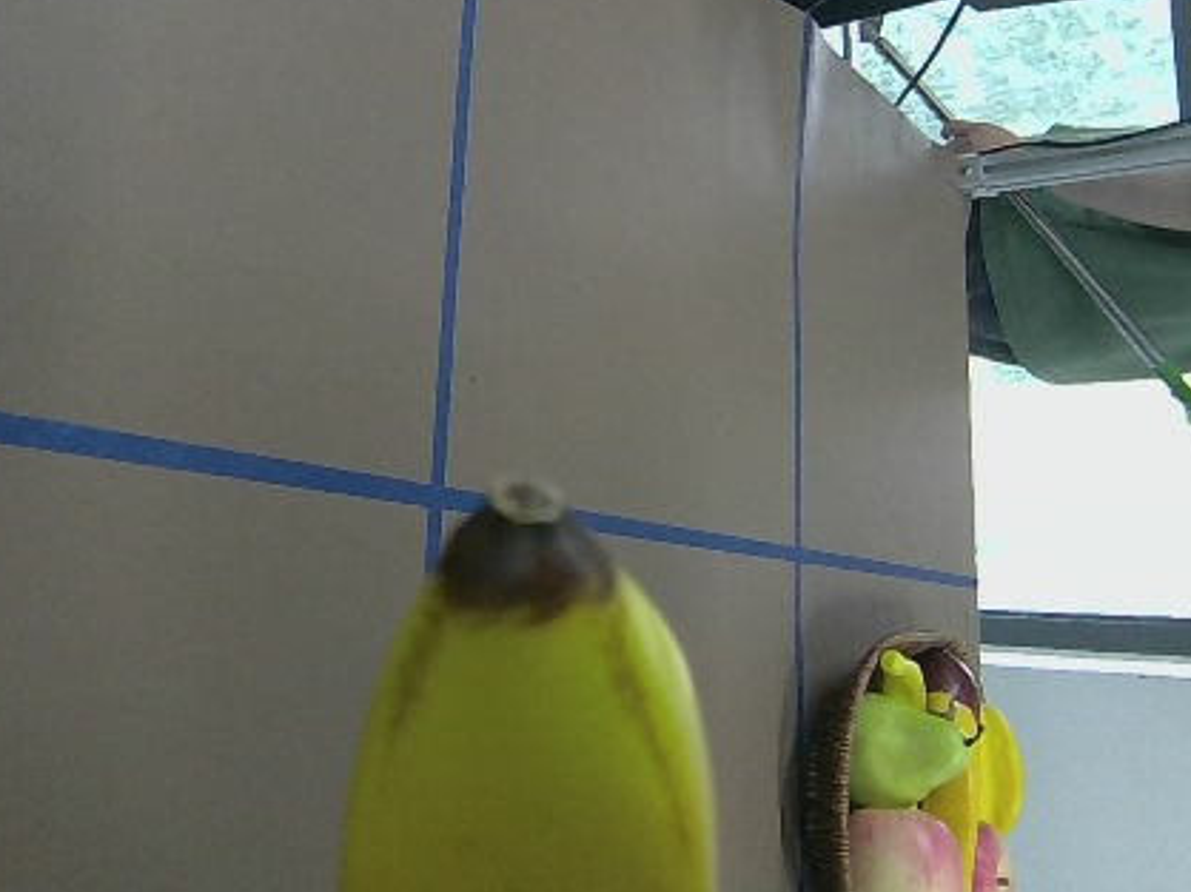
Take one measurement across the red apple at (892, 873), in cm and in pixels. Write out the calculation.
Physical size ≈ 6.9 cm
Edge pixels: (850, 873), (961, 873)
Size in the image = 961 - 850 = 111 px
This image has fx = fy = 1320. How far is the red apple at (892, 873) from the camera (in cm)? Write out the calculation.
Distance from the camera = focal length · physical size / size in the image = 1320 · 6.9 / 111 = 82.1 cm
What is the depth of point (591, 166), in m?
0.734
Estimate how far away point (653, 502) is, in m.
0.750
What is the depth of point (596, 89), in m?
0.748
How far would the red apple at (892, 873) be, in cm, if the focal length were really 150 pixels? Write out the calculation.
Distance from the camera = focal length · physical size / size in the image = 150 · 6.9 / 111 = 9.3 cm
